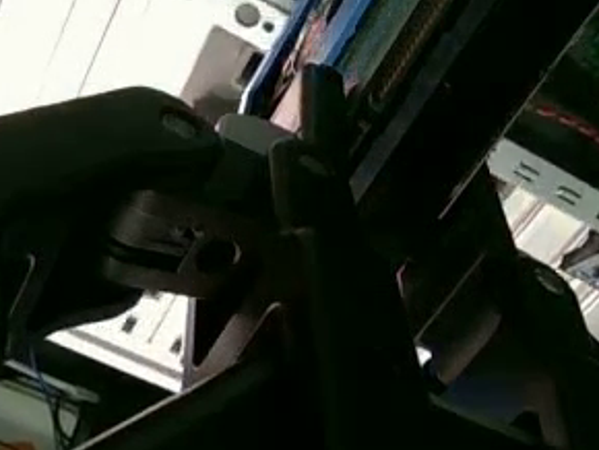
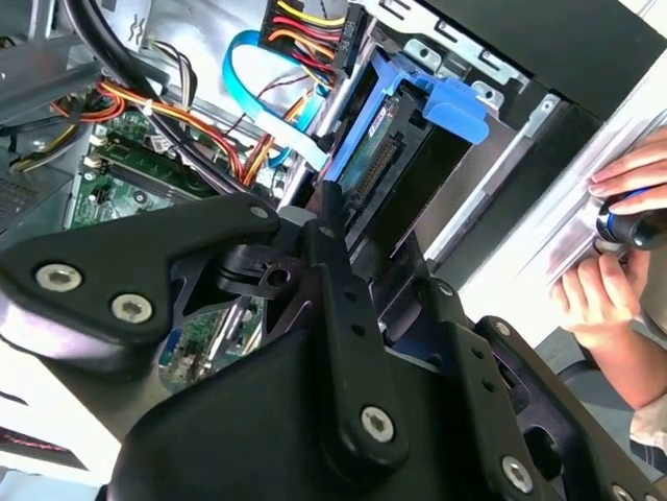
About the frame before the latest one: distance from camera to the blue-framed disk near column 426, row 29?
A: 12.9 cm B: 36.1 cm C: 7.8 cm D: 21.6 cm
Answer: A
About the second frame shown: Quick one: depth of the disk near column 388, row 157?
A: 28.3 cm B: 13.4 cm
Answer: B
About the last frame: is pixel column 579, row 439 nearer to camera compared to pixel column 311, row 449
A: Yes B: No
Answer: B
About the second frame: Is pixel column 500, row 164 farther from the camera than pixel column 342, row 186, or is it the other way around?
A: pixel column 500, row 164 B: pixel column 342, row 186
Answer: A
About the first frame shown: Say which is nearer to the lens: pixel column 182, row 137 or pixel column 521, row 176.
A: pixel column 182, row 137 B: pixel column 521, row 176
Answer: A
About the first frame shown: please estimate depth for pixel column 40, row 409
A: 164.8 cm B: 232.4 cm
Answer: A
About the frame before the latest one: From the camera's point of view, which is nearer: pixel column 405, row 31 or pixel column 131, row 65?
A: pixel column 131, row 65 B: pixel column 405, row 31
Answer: B
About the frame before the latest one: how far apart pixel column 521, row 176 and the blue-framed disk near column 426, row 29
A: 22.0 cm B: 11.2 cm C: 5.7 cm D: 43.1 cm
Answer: A
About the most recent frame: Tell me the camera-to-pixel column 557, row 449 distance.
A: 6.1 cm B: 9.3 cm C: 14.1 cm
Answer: B
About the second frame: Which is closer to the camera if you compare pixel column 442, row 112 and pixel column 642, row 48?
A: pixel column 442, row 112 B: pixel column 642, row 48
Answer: A
